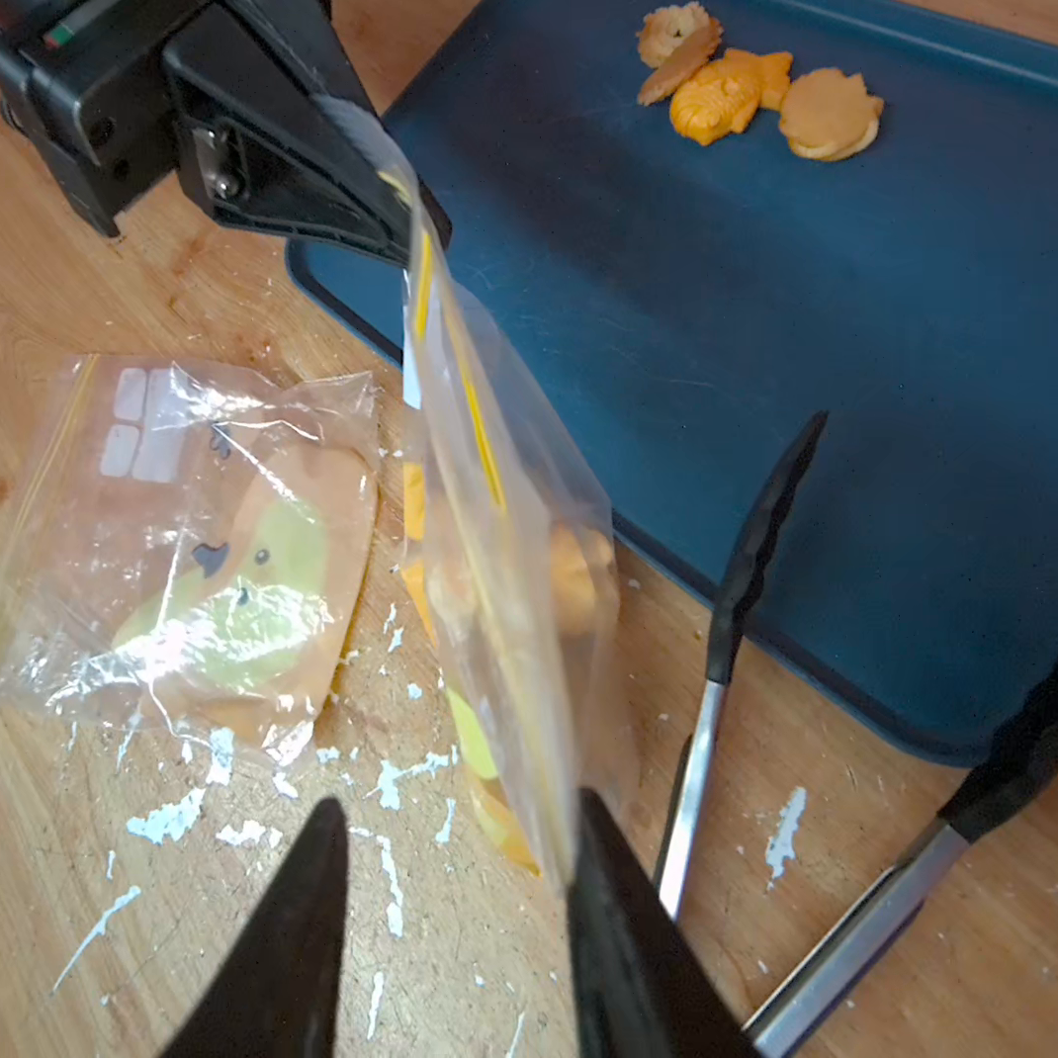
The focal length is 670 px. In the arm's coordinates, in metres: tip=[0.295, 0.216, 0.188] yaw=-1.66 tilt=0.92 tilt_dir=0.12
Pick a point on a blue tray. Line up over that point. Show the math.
Blue tray: at (1036, 289)
Going straight down, the gripper lands at: (585, 795)
Error right in the picture ≈ 0.191 m
Error up in the picture ≈ 0.171 m
Picture right, in the arm's axes = (cos(yaw), sin(yaw)) = (cos(-1.66), sin(-1.66)) = (-0.089, -0.996)
Picture up, in the arm's axes = (-sin(yaw), cos(yaw)) = (0.996, -0.089)
Move = error right * picture right + error up * picture up = 0.191 * (-0.089, -0.996) + 0.171 * (0.996, -0.089) = (0.153, -0.205) m
Target = tip + move = (0.295, 0.216) + (0.153, -0.205) = (0.448, 0.011) m
Distance to move = sqrt(0.153^2 + (-0.205)^2) = 0.256 m
Lined up before the move (within 0.02 m)? 0.256 >= 0.02, so no
